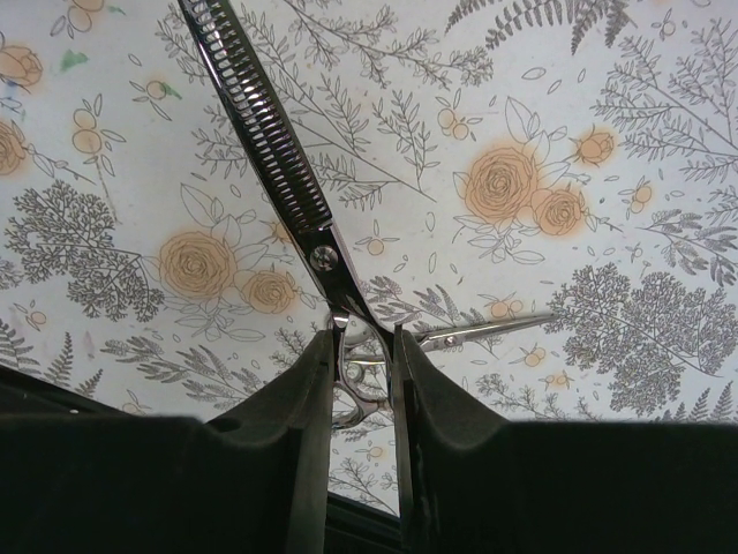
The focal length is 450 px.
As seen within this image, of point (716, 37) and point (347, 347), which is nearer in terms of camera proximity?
point (347, 347)

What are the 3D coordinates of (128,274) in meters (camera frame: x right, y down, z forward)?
(-0.129, -0.004, 0.241)

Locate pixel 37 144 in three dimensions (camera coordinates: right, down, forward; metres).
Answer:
(-0.156, -0.065, 0.211)

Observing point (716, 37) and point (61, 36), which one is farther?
point (716, 37)

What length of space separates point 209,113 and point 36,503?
21.5 centimetres

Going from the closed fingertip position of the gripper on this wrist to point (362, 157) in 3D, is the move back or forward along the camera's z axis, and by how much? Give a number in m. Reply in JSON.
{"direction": "forward", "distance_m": 0.084}

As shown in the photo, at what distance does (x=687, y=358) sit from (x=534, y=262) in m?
0.15

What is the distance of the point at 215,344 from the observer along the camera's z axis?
263 mm

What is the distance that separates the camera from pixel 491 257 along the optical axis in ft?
0.87

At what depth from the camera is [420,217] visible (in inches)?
9.85

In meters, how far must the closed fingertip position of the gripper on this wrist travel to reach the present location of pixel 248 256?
0.12

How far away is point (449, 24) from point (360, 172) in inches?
3.20

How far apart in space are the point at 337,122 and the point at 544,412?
240 mm

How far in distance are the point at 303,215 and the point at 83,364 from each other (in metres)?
0.21

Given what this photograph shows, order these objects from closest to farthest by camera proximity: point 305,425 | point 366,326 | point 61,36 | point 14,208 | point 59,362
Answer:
point 305,425, point 366,326, point 61,36, point 14,208, point 59,362

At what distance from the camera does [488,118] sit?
0.23m

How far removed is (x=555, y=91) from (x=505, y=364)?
6.51 inches

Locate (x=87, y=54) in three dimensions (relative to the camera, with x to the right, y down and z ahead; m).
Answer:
(-0.126, -0.101, 0.200)

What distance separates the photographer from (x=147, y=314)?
0.25 metres

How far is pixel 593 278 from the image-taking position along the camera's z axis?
0.919 feet

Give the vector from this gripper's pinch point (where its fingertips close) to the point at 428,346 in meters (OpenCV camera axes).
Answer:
(0.038, 0.021, 0.131)

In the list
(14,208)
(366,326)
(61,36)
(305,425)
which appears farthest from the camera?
(14,208)

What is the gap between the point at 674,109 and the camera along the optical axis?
0.803 ft

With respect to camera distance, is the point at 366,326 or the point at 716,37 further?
the point at 716,37

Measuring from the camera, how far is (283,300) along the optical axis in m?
0.26

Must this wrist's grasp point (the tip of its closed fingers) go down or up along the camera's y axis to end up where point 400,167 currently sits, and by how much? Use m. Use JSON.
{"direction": "up", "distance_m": 0.079}

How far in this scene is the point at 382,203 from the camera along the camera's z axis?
244 mm
